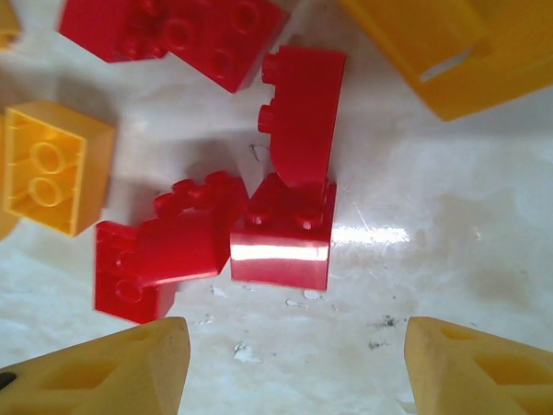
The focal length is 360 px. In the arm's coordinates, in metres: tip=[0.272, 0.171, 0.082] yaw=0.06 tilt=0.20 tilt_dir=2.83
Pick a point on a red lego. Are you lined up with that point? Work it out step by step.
Red lego: at (281, 239)
Spot straight below the gripper: (309, 282)
Offset right in the image: about -0.009 m
Offset up in the image: about 0.015 m
Image right, in the arm's axes = (cos(yaw), sin(yaw)) = (cos(0.06), sin(0.06)) = (0.998, 0.060)
Image up, in the arm's axes = (-sin(yaw), cos(yaw)) = (-0.060, 0.998)
Move = offset right * image right + offset up * image up = -0.009 * (0.998, 0.060) + 0.015 * (-0.060, 0.998) = (-0.010, 0.014) m
Goal = tip + move = (0.272, 0.171) + (-0.010, 0.014) = (0.262, 0.185) m
Distance to move = sqrt((-0.010)^2 + 0.014^2) = 0.017 m
Lined up (within 0.02 m)? 0.017 < 0.02, so yes
